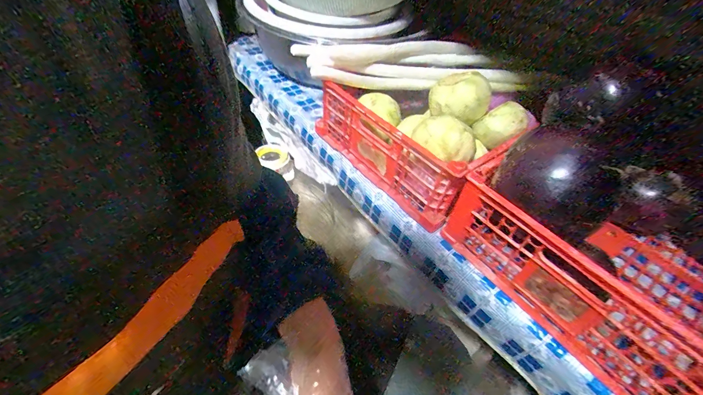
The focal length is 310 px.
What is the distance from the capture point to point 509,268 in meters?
0.454

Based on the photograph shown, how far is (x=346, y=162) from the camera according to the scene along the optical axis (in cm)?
65.0

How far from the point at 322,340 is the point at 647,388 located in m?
0.373

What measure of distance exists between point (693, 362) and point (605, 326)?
73 millimetres

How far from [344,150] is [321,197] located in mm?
396

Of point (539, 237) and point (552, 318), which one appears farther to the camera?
point (552, 318)

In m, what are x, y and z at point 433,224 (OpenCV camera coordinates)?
(0.142, 0.048, 0.532)

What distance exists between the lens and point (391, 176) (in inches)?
22.37

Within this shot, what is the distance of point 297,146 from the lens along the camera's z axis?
0.780 m

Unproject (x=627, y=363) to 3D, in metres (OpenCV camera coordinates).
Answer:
(0.322, 0.193, 0.357)

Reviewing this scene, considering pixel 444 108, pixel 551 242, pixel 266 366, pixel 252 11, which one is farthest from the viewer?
pixel 252 11

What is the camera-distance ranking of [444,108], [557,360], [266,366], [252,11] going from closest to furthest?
[266,366], [557,360], [444,108], [252,11]

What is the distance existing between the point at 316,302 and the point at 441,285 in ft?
0.974

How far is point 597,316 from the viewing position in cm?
36.9

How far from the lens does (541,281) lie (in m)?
0.415

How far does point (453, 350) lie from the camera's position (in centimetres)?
77.4

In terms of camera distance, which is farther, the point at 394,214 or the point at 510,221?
the point at 394,214

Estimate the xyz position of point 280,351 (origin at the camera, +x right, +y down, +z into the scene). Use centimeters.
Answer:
(-6.5, 14.3, 28.4)

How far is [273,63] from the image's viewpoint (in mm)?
848

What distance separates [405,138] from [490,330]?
0.334 meters

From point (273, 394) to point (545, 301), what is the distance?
37.0 centimetres

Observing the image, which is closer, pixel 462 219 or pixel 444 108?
pixel 462 219

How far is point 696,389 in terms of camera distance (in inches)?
12.10
